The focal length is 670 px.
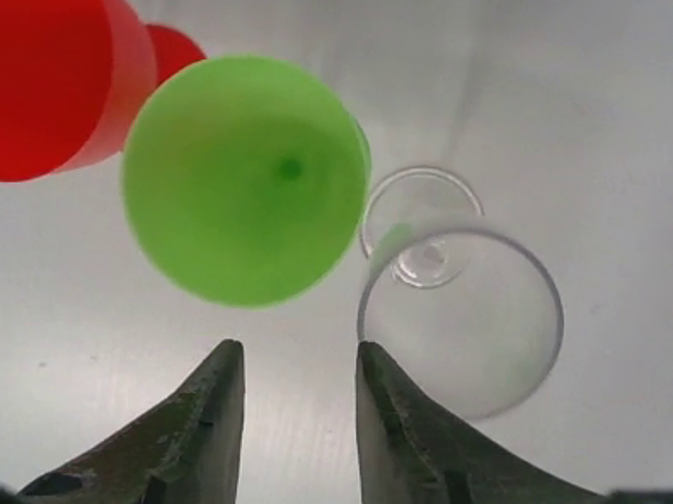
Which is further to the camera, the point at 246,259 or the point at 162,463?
the point at 246,259

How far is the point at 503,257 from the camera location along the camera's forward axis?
0.602ft

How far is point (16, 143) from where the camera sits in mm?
226

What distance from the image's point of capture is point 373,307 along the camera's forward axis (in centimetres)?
18.1

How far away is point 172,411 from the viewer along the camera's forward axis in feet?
0.323

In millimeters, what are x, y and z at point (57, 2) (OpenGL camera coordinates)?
(-93, 83, -220)

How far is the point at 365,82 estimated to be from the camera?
37.4cm

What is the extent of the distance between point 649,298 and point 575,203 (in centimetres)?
7.0

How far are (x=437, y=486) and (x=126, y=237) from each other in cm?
35.2

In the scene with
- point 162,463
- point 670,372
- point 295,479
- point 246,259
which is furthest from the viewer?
point 295,479

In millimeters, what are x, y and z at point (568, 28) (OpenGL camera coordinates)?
(123, 119, -363)

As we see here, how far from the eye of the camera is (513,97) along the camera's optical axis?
37.0 cm

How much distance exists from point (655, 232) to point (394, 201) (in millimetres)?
145

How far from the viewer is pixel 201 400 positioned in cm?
10.4

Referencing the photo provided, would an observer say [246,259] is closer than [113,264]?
Yes

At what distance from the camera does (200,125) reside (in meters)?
0.237

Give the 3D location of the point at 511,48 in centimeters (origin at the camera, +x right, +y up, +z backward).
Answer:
(9.4, 10.9, -36.6)

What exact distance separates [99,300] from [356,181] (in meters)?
0.245

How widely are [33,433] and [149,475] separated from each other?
0.399 m

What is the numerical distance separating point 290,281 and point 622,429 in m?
0.265

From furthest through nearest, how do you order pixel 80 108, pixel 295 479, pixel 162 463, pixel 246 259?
pixel 295 479
pixel 246 259
pixel 80 108
pixel 162 463

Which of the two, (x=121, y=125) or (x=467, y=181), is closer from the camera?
(x=121, y=125)

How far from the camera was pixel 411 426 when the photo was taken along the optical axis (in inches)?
3.71
